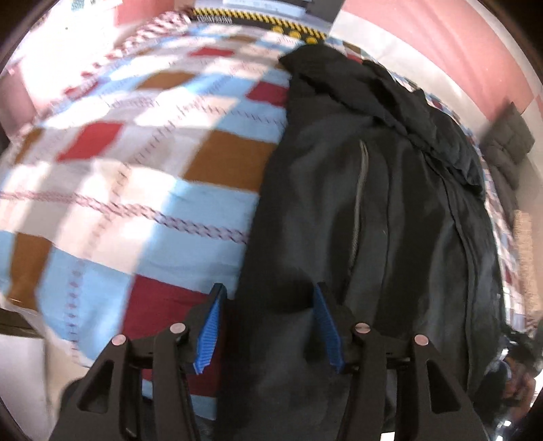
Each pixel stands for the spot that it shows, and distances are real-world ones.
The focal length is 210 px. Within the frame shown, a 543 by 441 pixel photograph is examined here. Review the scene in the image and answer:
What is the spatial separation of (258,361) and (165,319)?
0.199 ft

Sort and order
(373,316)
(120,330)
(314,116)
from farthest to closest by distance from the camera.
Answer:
(314,116) > (373,316) > (120,330)

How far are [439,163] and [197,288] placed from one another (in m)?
0.40

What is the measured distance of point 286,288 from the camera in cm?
11.0

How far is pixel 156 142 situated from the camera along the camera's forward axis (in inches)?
6.09

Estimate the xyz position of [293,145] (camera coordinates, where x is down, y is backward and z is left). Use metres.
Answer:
(-0.069, -0.153, -0.020)

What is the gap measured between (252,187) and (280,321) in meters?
0.10

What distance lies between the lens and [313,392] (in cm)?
9.0

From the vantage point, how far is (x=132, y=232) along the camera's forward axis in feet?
0.39

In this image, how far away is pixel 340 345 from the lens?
66 millimetres

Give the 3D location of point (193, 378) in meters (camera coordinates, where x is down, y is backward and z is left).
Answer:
(0.084, -0.094, 0.043)

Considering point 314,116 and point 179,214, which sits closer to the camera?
point 179,214

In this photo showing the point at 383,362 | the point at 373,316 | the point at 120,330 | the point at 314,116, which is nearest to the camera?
the point at 383,362

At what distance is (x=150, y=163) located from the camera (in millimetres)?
144

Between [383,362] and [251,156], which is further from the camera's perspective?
[251,156]

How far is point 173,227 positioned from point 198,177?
46 millimetres

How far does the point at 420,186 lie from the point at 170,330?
261 millimetres

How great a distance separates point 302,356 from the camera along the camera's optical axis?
99 millimetres

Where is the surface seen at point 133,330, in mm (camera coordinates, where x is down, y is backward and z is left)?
(60, -99, 83)

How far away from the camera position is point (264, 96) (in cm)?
23.4

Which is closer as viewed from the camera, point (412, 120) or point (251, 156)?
point (251, 156)

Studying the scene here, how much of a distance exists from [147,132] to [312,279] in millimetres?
192

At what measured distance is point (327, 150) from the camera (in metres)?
0.17

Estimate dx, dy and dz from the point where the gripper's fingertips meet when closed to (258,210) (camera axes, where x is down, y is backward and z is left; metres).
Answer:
(-0.049, -0.002, 0.006)

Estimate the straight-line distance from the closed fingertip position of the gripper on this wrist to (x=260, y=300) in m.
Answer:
0.02

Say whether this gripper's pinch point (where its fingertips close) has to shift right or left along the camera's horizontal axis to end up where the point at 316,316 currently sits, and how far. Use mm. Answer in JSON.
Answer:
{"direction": "right", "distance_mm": 26}

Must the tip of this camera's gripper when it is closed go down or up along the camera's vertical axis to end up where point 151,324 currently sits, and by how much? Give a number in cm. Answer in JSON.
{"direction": "down", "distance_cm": 2.1}
